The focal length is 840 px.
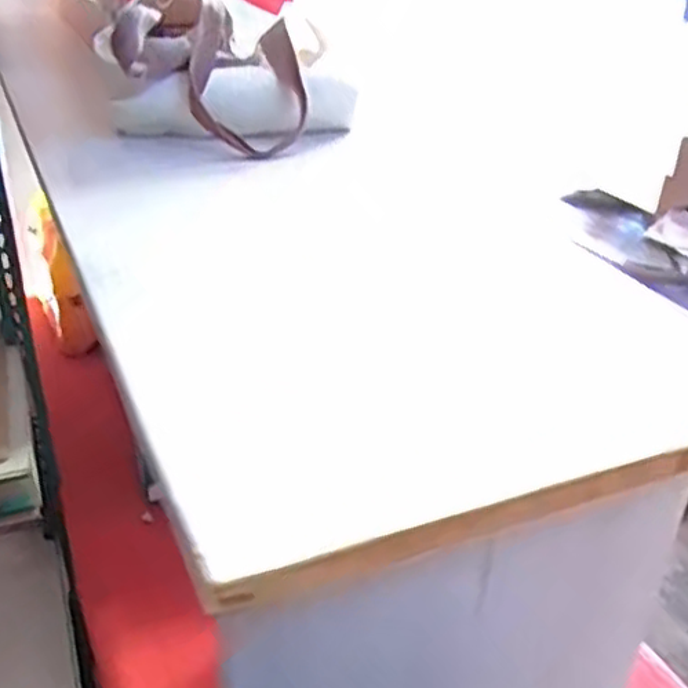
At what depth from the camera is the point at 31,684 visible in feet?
4.67

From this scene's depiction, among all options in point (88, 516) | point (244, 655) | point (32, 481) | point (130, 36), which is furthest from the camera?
point (88, 516)

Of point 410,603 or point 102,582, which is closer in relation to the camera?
point 410,603

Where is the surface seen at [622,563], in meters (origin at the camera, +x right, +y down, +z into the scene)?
(0.144, 0.114, 0.437)

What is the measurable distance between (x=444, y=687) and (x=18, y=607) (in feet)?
3.71

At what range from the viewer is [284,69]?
0.66m

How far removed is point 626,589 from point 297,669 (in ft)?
0.61

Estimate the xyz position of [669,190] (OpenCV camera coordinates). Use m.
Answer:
(0.663, -0.312, 1.715)

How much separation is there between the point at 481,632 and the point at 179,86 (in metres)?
0.42

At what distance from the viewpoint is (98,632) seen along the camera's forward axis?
0.93 meters

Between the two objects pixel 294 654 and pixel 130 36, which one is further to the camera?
pixel 130 36

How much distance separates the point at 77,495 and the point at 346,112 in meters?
0.64

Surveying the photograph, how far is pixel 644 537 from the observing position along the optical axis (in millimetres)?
436

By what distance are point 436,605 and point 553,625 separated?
80 mm

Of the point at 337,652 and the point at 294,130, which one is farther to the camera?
the point at 294,130

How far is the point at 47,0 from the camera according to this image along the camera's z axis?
1.07 meters

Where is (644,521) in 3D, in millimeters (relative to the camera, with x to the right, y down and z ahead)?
(154, 91, 431)

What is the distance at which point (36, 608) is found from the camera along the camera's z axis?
1376 mm

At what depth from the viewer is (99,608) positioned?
95.8cm

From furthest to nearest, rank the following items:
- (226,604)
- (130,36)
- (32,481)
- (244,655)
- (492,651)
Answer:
(32,481) → (130,36) → (492,651) → (244,655) → (226,604)

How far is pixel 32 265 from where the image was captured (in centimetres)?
145.3

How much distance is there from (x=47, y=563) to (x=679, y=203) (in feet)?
4.61

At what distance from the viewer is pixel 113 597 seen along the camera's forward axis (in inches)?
38.17
